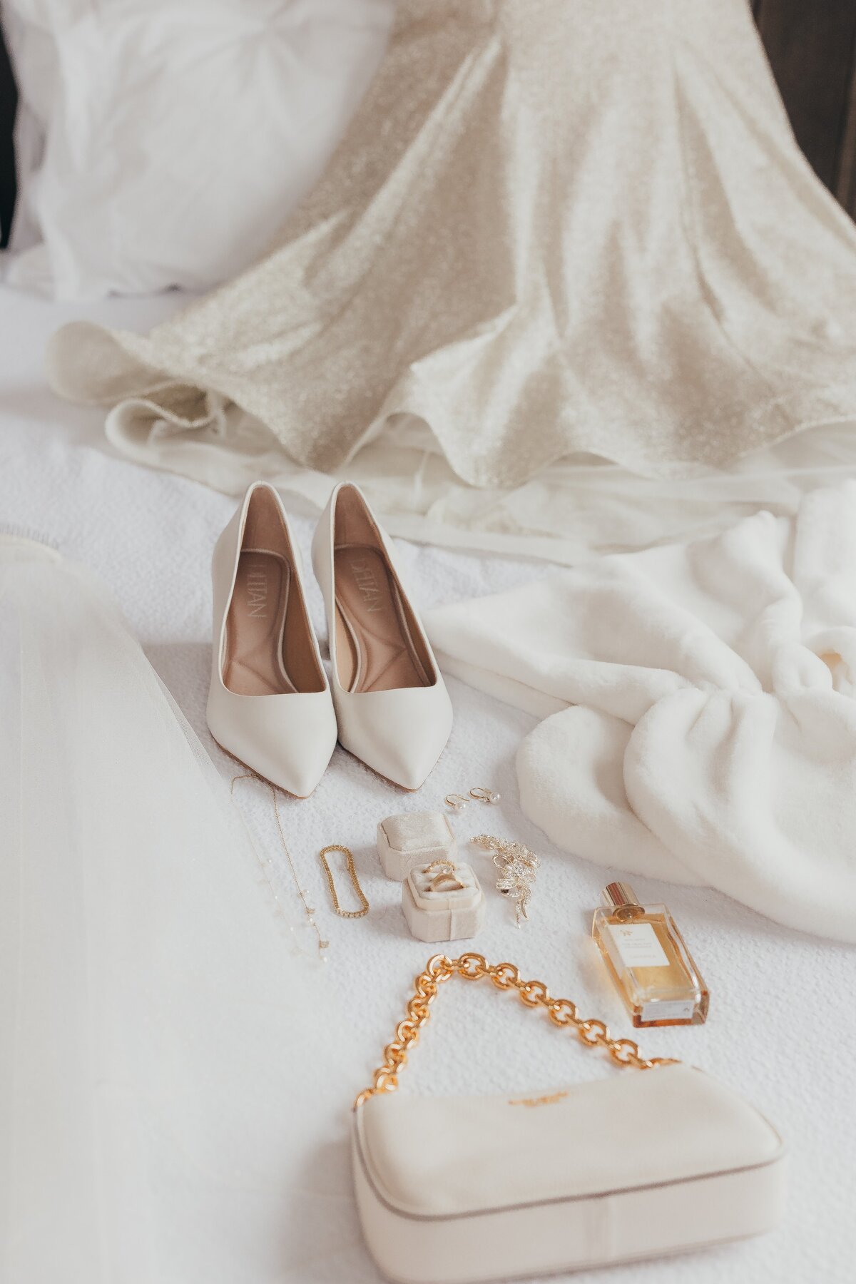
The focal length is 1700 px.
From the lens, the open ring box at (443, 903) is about 97 centimetres away.
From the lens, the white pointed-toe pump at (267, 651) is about 120 centimetres away.
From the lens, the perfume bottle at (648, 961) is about 94 centimetres away.
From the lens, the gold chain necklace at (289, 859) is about 103 centimetres away.
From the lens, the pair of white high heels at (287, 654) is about 120 centimetres away.
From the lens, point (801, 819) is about 103 centimetres away.
